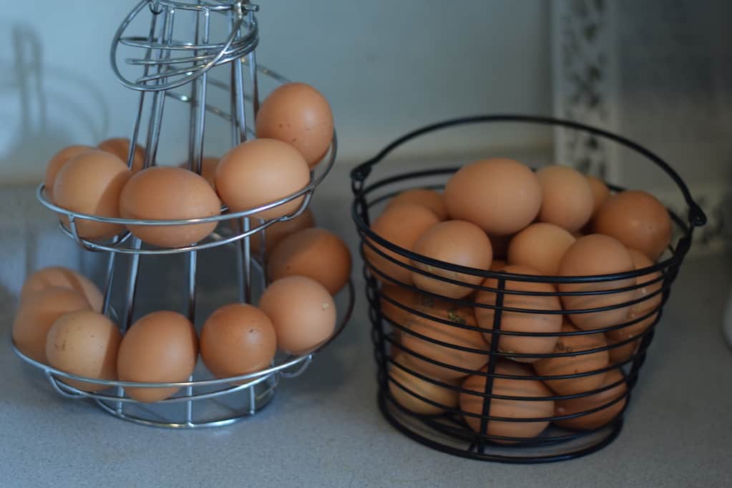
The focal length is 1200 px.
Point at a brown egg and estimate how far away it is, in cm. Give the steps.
Pixel: (169, 205)
Edges: (120, 195), (217, 215)
Span in pixels = √((217 - 120)² + (215 - 195)²) = 99 px
Actual span ≈ 5.5 cm
Distance from the camera = focal length · actual span / span in pixels = 1200 · 5.5 / 99 = 66.7 cm
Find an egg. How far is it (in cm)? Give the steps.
Pixel: (494, 195)
Edges: (445, 192), (541, 198)
Span in pixels = √((541 - 445)² + (198 - 192)²) = 96 px
Actual span ≈ 5.7 cm
Distance from the camera = focal length · actual span / span in pixels = 1200 · 5.7 / 96 = 71.2 cm
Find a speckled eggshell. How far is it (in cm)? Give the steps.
Pixel: (157, 354)
Edges: (132, 396), (181, 315)
Span in pixels = √((181 - 132)² + (396 - 315)²) = 95 px
Actual span ≈ 5.4 cm
Distance from the camera = focal length · actual span / span in pixels = 1200 · 5.4 / 95 = 68.2 cm
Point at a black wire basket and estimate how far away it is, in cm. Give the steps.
Pixel: (503, 381)
Edges: (368, 290), (637, 372)
Span in pixels = √((637 - 368)² + (372 - 290)²) = 281 px
Actual span ≈ 17.0 cm
Distance from the camera = focal length · actual span / span in pixels = 1200 · 17.0 / 281 = 72.6 cm
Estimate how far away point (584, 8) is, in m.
0.947
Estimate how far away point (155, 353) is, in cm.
67.8
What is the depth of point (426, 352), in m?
0.718
